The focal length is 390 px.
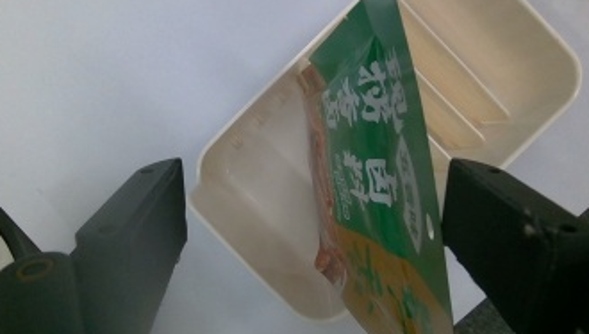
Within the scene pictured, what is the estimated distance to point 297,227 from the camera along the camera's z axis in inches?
13.05

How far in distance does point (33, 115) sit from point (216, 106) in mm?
163

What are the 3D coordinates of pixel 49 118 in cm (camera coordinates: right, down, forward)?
(-21.4, -4.2, 32.8)

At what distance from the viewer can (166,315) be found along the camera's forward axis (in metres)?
0.342

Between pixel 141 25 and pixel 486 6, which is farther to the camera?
pixel 141 25

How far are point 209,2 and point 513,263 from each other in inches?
12.15

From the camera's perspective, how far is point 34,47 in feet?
1.058

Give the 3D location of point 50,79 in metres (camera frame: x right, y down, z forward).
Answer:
(-0.211, -0.076, 0.325)

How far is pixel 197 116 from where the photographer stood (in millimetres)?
327

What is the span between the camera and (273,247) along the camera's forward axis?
1.062ft

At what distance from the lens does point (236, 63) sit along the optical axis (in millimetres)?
323

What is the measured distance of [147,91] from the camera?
1.065 feet

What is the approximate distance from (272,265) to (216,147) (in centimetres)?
10.1

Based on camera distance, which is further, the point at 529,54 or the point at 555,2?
the point at 555,2

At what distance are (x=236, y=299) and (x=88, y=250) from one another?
0.295 meters

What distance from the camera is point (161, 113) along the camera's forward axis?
0.326 metres

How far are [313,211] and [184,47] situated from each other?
176mm

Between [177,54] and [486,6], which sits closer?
[486,6]

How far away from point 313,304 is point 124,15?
0.925 feet

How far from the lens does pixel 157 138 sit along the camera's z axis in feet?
1.077

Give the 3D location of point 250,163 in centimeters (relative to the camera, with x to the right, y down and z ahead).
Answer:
(-3.7, -0.3, 32.7)
